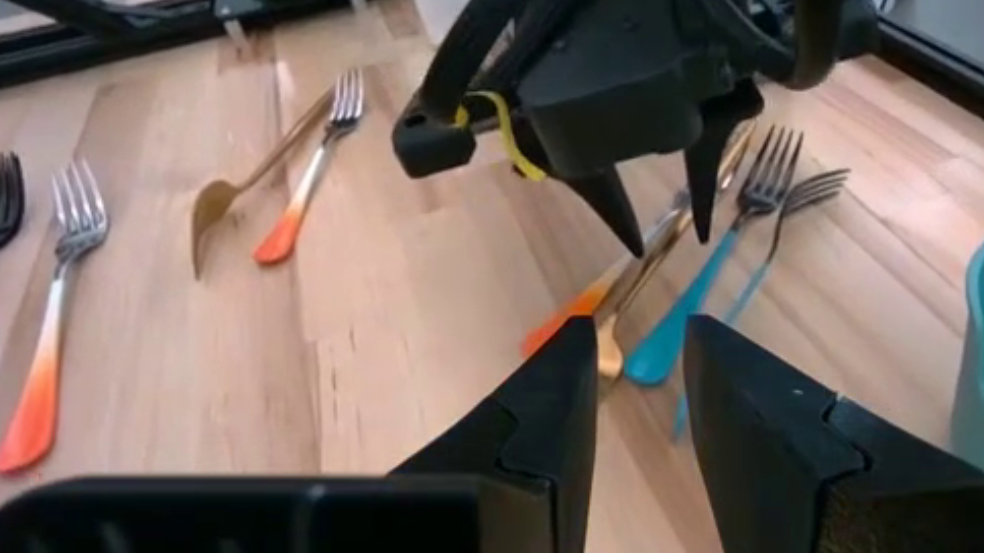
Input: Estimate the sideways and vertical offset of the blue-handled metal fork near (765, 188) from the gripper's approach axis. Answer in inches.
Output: right: 3.3 inches / down: 1.9 inches
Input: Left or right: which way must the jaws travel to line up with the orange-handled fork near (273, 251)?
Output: left
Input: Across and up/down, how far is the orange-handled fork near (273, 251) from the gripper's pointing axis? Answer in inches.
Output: left: 7.0 inches / down: 3.1 inches
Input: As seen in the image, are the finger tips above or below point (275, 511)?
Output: above
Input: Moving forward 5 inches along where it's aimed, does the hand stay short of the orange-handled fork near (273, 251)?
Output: yes
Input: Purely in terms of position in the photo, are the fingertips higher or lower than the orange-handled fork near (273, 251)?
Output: lower
